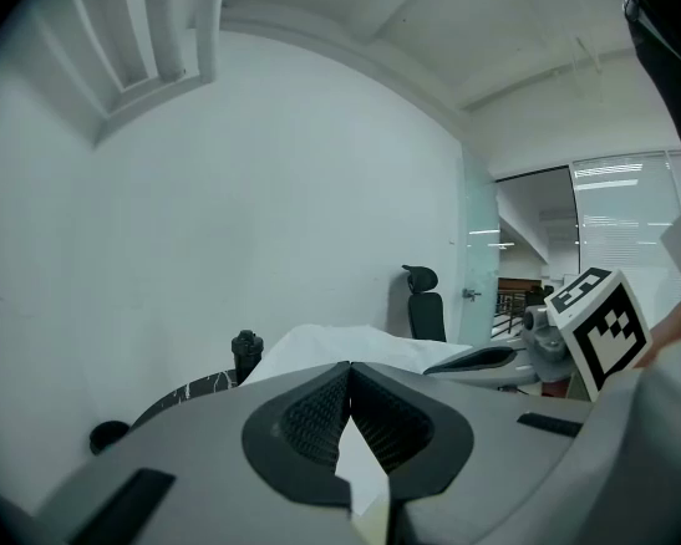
point column 452, row 371 rearward offset from point column 356, row 365 - 0.052 metres
depth reading for point column 350, row 260 - 1.020 metres
depth of point column 508, row 179 - 1.674 metres
nearest to cam (point column 390, row 111|point column 291, row 138) - point column 291, row 138
point column 491, row 331 z-depth - 1.735 metres
